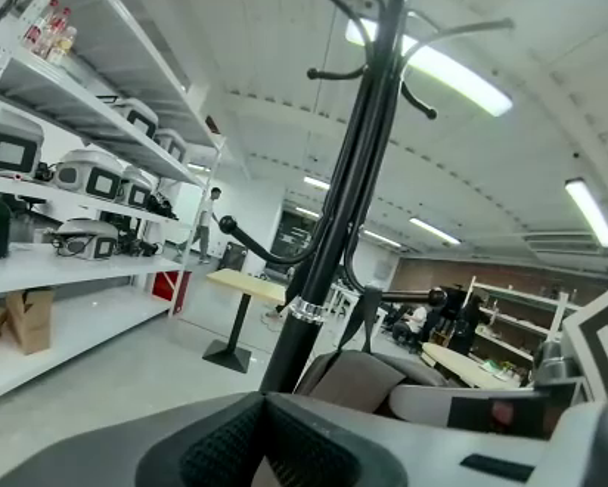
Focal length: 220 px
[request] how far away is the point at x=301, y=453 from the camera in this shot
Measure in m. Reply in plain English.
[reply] The depth of the point at x=301, y=453 is 0.07 meters.
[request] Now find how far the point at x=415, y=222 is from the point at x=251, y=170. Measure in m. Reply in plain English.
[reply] Measured point to point, the point at x=251, y=170 and the point at x=415, y=222 are 3.58 meters apart.
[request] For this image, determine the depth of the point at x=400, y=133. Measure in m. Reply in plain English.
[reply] Seen from the camera, the point at x=400, y=133 lies at a depth of 2.64 meters.
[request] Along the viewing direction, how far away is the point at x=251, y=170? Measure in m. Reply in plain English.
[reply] The z-distance from the camera to the point at x=251, y=170 is 5.02 meters.
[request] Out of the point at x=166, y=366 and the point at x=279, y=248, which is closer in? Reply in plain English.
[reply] Between the point at x=166, y=366 and the point at x=279, y=248, the lens is nearest to the point at x=166, y=366.
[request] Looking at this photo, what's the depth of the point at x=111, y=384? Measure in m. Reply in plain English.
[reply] Seen from the camera, the point at x=111, y=384 lies at a depth of 0.80 meters.
